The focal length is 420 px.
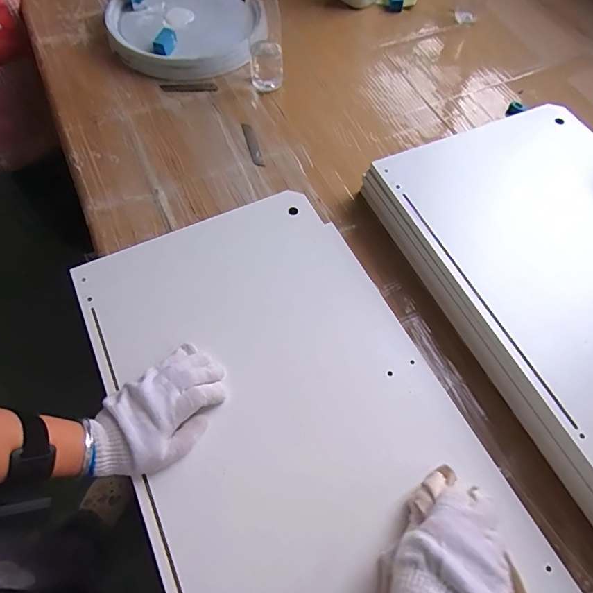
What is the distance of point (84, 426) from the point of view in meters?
0.422

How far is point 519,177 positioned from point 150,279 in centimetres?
54.6

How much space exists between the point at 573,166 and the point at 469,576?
0.569m

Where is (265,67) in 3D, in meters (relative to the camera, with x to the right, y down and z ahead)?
(-0.053, -0.398, 0.735)

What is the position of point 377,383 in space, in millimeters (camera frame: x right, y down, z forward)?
(96, 103, 499)

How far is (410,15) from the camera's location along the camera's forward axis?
0.921 m

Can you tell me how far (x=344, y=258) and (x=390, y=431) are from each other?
23.5 centimetres

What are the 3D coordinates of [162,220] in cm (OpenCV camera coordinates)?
(-19.7, -11.2, 62.2)

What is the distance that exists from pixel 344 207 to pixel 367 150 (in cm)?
13.6

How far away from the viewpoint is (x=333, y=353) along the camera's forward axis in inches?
20.36

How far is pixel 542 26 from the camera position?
998 mm

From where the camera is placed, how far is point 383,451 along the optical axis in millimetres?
467

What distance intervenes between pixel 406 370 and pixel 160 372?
284 mm

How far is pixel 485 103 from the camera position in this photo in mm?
773

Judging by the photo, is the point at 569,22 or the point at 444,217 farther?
the point at 569,22

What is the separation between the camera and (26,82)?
3.017 feet

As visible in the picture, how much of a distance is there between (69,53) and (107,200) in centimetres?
37.4

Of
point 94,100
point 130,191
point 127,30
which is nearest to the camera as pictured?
point 130,191

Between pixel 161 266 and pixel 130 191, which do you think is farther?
pixel 130 191

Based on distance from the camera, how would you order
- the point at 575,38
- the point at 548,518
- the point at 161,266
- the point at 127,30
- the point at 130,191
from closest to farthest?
the point at 548,518 < the point at 161,266 < the point at 130,191 < the point at 127,30 < the point at 575,38

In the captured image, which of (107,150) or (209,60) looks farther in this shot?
(209,60)

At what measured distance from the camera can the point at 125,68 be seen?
2.517 ft

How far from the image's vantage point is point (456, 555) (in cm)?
34.7
